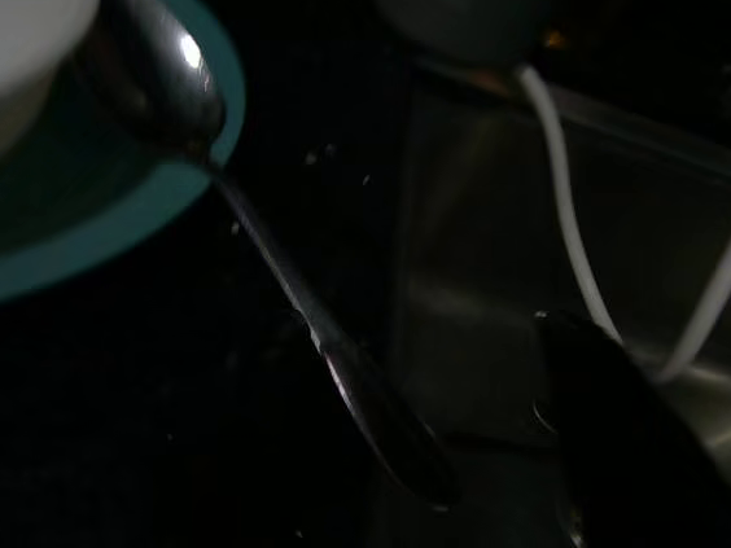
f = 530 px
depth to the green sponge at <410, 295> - not in view
